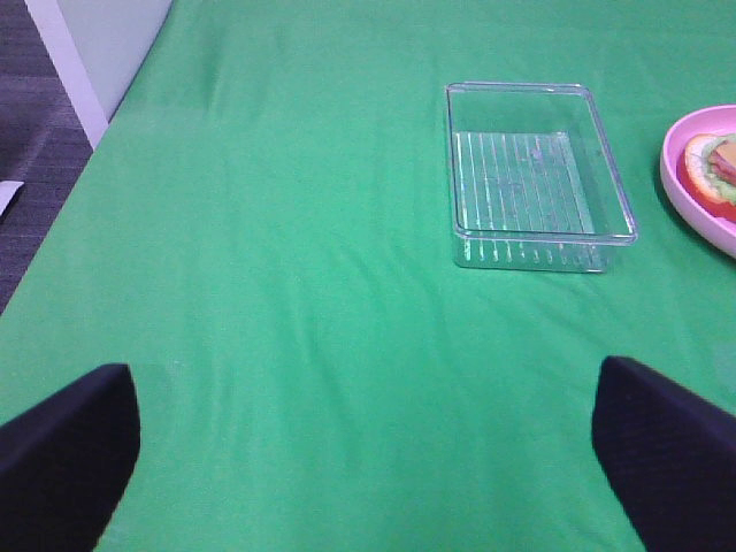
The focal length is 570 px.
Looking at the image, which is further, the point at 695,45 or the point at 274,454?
the point at 695,45

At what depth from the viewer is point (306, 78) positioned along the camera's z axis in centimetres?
62.7

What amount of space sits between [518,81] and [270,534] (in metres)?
0.510

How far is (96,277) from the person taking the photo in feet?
1.471

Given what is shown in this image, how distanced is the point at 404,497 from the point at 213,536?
113mm

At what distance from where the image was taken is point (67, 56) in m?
0.524

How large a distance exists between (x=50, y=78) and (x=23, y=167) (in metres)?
0.445

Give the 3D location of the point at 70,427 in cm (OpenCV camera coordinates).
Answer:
(-4.9, 2.9, 9.5)

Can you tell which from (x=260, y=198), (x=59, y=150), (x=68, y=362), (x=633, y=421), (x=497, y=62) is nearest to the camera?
(x=633, y=421)

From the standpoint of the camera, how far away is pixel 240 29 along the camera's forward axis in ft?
2.272

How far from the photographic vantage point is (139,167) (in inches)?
20.93

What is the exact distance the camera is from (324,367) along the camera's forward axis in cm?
40.0

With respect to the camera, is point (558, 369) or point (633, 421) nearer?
point (633, 421)

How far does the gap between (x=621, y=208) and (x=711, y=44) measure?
1.234 feet

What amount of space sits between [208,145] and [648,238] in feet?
1.334

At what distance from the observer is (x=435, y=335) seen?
0.418 m

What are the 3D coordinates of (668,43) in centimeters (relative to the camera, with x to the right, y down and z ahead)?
(36.0, -24.6, 68.1)

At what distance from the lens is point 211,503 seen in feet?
1.123

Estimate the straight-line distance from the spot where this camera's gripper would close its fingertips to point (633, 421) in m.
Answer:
0.052

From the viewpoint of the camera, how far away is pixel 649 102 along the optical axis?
602mm

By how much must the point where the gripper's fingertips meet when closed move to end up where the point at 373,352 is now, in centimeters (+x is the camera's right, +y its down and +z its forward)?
(0.5, 4.2, 28.7)

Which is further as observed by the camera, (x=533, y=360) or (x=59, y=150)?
(x=59, y=150)

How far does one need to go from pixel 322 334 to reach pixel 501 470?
152mm

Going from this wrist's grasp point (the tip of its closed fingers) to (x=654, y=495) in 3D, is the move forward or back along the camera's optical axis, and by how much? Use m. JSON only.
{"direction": "back", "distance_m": 0.020}

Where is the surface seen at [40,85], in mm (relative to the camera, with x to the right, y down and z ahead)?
(-1076, -545, 1897)

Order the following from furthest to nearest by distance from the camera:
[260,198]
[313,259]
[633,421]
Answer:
1. [260,198]
2. [313,259]
3. [633,421]

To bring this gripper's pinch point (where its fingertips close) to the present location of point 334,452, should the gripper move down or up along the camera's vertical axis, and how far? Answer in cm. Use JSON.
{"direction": "down", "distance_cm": 9.7}
